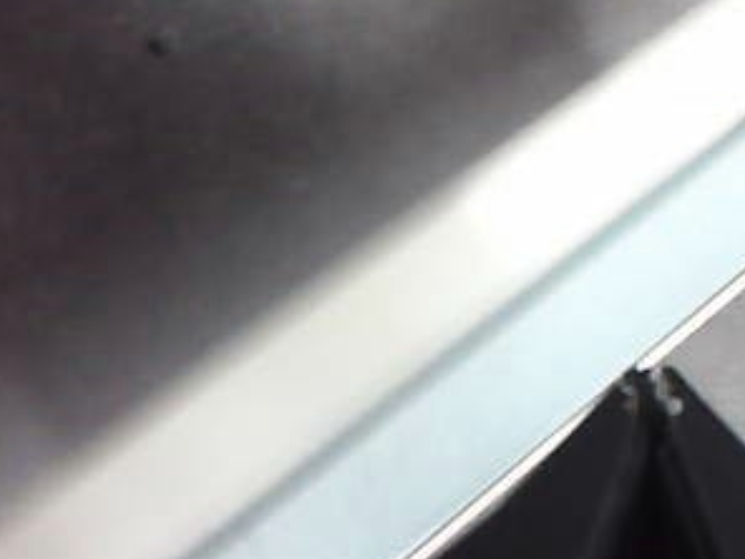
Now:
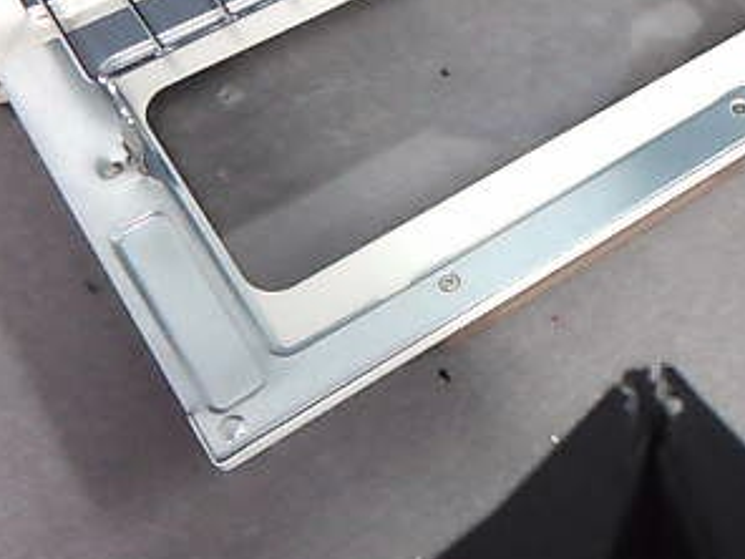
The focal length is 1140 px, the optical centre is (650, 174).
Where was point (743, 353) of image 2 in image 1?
hidden
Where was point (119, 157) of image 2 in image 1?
out of view
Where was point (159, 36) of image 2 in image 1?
out of view
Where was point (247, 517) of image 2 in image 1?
out of view
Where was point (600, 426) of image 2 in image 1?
on the gripper
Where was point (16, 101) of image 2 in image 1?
out of view
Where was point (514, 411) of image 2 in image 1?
out of view
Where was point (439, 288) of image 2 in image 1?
out of view
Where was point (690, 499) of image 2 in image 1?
on the gripper
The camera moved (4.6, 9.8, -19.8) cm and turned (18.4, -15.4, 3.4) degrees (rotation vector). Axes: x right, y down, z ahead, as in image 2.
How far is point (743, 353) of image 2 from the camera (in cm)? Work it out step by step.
In image 1: hidden, so can't triangulate
Depth by eye ≈ 40.8 cm
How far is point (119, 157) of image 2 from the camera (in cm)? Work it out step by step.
In image 1: out of view, so can't triangulate
Depth by eye ≈ 37.1 cm
